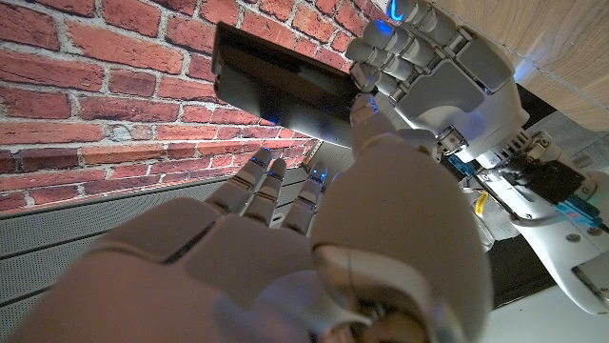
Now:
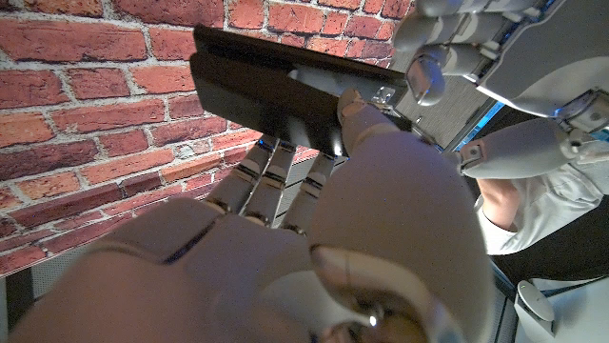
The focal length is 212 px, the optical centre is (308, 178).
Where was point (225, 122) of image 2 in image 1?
[177, 112]
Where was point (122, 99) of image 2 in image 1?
[46, 52]
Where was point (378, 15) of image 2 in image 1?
[343, 54]
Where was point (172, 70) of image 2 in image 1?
[123, 39]
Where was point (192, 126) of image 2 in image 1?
[135, 106]
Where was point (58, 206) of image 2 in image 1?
out of view
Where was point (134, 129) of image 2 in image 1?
[55, 91]
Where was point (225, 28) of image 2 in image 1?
[195, 16]
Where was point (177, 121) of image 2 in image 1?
[117, 96]
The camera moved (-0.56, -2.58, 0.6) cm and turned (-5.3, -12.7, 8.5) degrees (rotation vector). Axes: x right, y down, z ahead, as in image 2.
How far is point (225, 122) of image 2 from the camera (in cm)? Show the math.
Match in image 1: (177, 112)
Lens distortion: small
Without the rotation = (177, 112) rotated by (5.3, 12.7, -8.5) degrees = (224, 114)
Shift in y = 114 - 122 = -8 px, too small to triangulate
Depth: about 63.5 cm
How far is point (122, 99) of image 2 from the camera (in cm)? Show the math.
Match in image 1: (46, 52)
Lens distortion: small, but non-square pixels can throw off triangulation
Depth: about 43.9 cm
